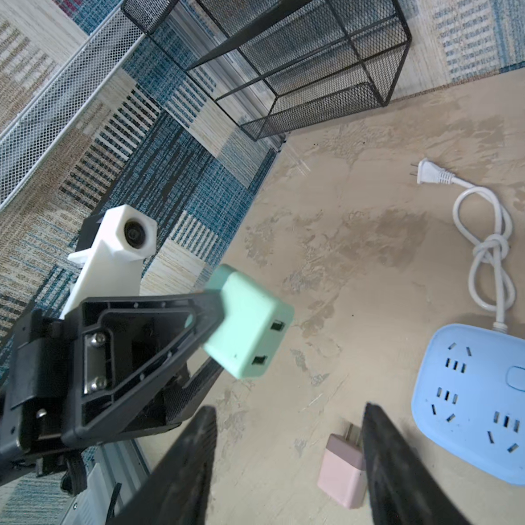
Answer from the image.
Seen from the wrist camera, if a straight sideways move brings the gripper against the pink charger @ <343, 462>, which side of the pink charger @ <343, 462>, right or left, gets touched?
Left
Suppose someone insists the green plug @ <242, 345> is not closer to the camera than the pink charger @ <343, 462>. Are they wrong or right?
Wrong
If a zoomed-in crop is centered on the white corded plug @ <492, 249> and I want it on the green plug @ <242, 345> instead, which way do I slide the crop, right or left?
Left
Nudging the pink charger @ <343, 462> sideways with fingers on its right side in the camera's view: away from the gripper or toward the gripper?
Toward the gripper
Which is horizontally closer to the image's right edge, the green plug @ <242, 345> or the white corded plug @ <492, 249>?
The white corded plug
